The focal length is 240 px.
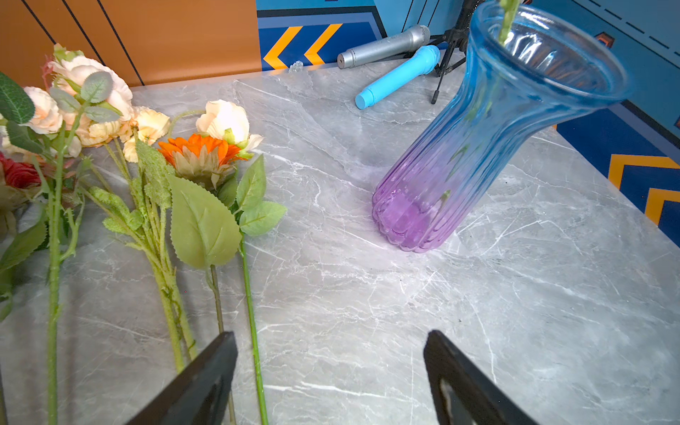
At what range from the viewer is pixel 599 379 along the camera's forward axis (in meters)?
0.273

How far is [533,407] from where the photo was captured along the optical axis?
9.85 inches

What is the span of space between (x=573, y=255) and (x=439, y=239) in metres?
0.248

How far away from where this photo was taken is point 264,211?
271 millimetres

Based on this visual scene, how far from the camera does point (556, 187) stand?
0.413 metres

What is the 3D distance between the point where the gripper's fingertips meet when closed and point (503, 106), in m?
0.163

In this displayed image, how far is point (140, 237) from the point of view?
25.6cm

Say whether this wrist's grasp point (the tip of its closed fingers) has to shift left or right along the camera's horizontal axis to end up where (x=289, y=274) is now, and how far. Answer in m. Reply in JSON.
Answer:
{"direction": "left", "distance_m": 0.050}

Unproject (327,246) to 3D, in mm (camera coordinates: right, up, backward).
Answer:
(-8, -44, -299)

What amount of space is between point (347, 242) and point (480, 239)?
0.637 ft

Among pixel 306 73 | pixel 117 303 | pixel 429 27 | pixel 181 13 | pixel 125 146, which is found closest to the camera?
pixel 117 303

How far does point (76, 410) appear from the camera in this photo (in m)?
0.197

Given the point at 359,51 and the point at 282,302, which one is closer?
the point at 282,302

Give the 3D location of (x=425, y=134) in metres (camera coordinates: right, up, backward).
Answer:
(0.090, 0.068, -0.231)

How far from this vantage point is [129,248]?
0.264m

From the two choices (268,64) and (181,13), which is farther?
(268,64)

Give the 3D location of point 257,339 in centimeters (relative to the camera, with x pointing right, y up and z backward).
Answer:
(-7.6, -12.4, -24.0)

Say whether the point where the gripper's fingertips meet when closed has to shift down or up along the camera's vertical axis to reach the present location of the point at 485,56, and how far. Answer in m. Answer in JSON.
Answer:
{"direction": "up", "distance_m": 0.136}

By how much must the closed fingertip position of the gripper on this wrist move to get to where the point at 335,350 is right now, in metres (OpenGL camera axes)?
(0.003, -0.087, -0.151)

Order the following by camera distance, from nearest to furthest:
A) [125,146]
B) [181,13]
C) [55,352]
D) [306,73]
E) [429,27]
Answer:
1. [55,352]
2. [125,146]
3. [181,13]
4. [306,73]
5. [429,27]

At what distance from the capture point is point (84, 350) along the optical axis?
0.710 ft

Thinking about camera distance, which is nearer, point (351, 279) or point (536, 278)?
point (351, 279)

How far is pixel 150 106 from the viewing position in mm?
361

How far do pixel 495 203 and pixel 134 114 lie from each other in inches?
21.09

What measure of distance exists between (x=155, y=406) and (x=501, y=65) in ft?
0.663

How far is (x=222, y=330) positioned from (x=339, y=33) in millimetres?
518

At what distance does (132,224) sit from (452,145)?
33.0 cm
